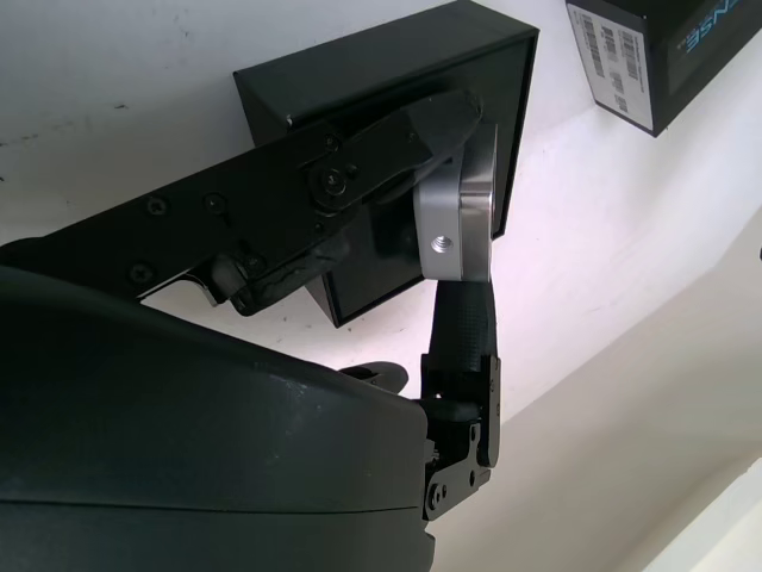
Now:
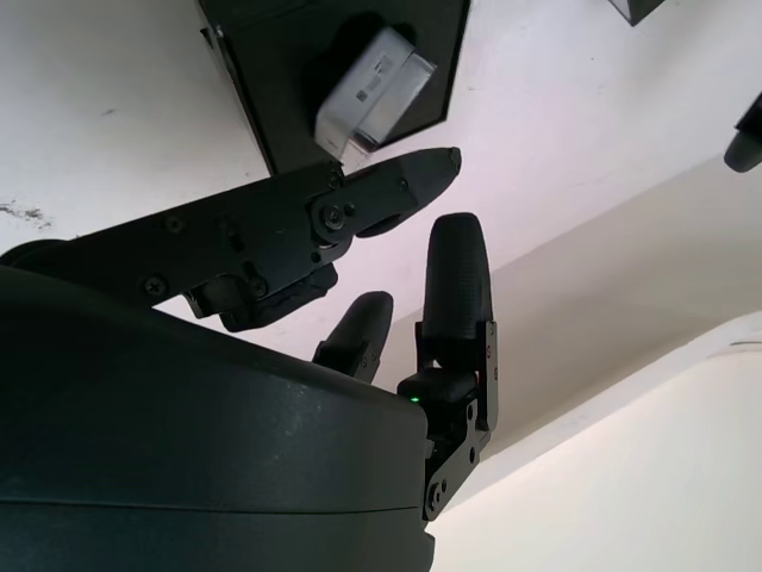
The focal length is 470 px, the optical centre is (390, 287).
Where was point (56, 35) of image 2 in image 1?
[82, 194]
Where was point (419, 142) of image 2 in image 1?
hidden
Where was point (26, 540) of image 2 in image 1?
on the gripper
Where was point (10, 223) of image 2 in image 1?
out of view
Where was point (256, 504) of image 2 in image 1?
on the gripper
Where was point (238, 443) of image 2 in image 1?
on the gripper
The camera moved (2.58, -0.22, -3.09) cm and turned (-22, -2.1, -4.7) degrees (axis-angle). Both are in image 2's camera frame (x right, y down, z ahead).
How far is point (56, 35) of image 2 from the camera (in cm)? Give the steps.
In image 1: (82, 194)
Lens distortion: small
With the camera's turn undone = (82, 194) rotated by (22, 2.1, 4.7) degrees = (71, -46)
Shift in y = -46 - 35 = -81 px
Pixels from centre = -46 - 287 = -333 px
Depth = (focal length * move down - pixels from centre * move ahead) / shift = (470 * (-0.22) - (-333) * (-3.09)) / (-81) = (-103.4 - 1028.97) / (-81) = -1132.37 / (-81) = 14.0 cm
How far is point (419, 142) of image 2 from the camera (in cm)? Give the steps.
In image 1: hidden, so can't triangulate
Depth ~ 27.9 cm
